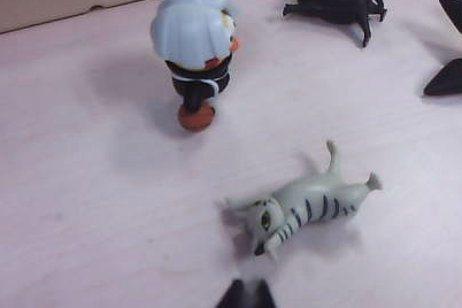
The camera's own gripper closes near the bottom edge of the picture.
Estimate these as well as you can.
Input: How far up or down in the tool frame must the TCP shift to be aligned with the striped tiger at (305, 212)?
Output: down: 5.8 centimetres
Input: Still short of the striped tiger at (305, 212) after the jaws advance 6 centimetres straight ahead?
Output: yes
